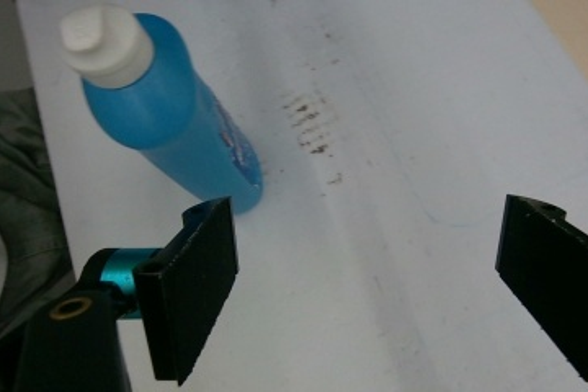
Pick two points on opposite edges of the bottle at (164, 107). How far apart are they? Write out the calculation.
Real size: about 4.9 cm
Edges: (115, 140), (203, 83)
Size in the image = sqrt((203 - 115)^2 + (140 - 83)^2) = 105 px
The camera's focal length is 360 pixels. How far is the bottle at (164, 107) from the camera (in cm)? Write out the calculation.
Depth = focal length * real size / size in the image = 360 * 4.9 / 105 = 16.8 cm
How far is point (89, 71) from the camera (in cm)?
14.0
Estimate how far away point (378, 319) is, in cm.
28.8
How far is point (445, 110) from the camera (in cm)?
33.6
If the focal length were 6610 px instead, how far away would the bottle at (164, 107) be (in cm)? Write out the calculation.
Depth = focal length * real size / size in the image = 6610 * 4.9 / 105 = 308.5 cm
